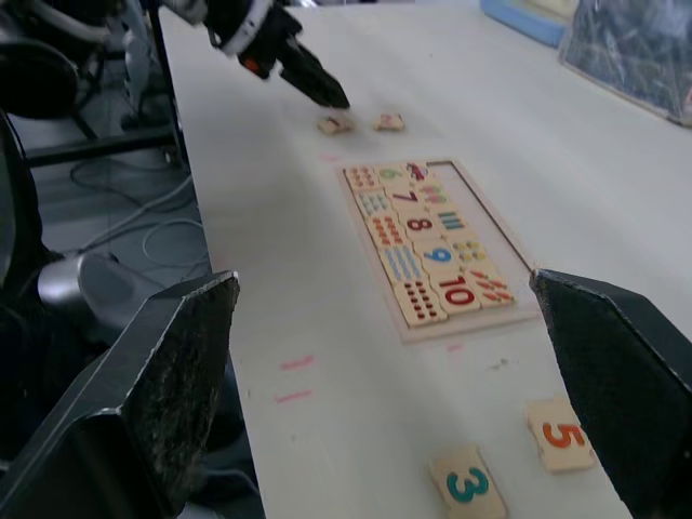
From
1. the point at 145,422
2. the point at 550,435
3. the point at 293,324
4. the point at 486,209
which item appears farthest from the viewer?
the point at 486,209

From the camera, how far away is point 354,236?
340mm

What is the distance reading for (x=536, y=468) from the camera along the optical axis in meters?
0.220

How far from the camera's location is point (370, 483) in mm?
211

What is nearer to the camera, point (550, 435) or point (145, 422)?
point (145, 422)

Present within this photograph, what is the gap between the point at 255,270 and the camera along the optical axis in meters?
0.308

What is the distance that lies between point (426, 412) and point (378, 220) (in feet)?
0.542

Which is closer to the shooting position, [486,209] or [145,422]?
[145,422]

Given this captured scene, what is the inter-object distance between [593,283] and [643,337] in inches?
0.73

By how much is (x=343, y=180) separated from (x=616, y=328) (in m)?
0.339

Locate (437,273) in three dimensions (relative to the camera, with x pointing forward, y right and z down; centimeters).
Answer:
(31.3, 6.8, 1.2)

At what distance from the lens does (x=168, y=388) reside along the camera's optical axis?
0.066 meters

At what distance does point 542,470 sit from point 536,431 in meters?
0.020

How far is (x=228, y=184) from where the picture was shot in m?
0.381

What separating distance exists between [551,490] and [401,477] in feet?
0.253

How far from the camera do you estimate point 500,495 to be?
0.686 feet

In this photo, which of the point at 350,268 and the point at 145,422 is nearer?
the point at 145,422

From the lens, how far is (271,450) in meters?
0.220

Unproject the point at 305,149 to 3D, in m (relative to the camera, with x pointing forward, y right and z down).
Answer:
(0.429, -0.040, -0.108)

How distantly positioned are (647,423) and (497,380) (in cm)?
20.3

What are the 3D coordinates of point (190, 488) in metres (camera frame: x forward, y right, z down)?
(0.073, -0.027, 0.040)

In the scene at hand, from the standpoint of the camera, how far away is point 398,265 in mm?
316

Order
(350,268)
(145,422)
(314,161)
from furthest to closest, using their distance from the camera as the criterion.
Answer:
(314,161)
(350,268)
(145,422)
